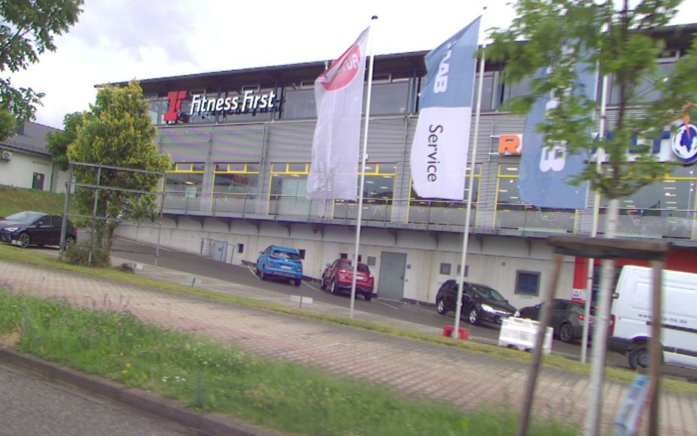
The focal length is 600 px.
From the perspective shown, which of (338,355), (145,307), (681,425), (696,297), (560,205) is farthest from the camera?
(696,297)

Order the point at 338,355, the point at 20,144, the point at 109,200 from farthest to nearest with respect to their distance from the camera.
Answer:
1. the point at 20,144
2. the point at 109,200
3. the point at 338,355

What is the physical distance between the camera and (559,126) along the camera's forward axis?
4.89 metres

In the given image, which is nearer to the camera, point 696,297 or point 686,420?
point 686,420

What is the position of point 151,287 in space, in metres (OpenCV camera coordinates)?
(-4.92, 1.66, 14.67)

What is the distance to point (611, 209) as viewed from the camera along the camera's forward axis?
471 cm

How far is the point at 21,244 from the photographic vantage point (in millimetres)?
20048

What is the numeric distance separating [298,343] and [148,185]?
11250 mm

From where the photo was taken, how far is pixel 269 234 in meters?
32.9

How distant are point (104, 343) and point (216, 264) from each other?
25507 millimetres

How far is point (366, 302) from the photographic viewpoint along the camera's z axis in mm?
24941

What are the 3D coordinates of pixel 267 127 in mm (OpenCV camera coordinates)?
(-4514, -4802, 33538)

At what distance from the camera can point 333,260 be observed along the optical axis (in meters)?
30.9

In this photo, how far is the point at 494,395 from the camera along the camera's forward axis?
740cm

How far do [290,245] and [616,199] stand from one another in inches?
1103

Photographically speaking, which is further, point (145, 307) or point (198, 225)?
point (198, 225)

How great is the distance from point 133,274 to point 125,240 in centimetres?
1931

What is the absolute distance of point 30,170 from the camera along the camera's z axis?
51962 mm

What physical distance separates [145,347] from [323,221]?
2284 cm

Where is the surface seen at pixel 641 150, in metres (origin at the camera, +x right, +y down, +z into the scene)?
(2.26, -0.49, 4.93)

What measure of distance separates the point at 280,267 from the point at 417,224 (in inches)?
284

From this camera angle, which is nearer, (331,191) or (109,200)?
(331,191)

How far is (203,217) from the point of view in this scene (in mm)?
35131
